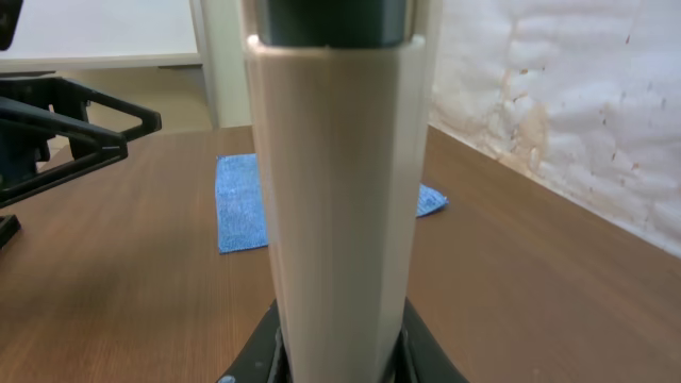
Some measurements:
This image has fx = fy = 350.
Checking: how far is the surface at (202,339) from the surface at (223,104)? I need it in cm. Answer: 122.4 cm
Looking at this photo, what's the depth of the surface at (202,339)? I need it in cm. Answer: 29.9 cm
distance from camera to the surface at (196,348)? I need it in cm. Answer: 29.1 cm
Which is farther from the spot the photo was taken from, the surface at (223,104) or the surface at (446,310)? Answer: The surface at (223,104)
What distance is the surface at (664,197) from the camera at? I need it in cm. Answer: 39.7 cm
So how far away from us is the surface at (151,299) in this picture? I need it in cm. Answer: 34.2 cm
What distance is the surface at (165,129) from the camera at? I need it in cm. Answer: 133.7 cm
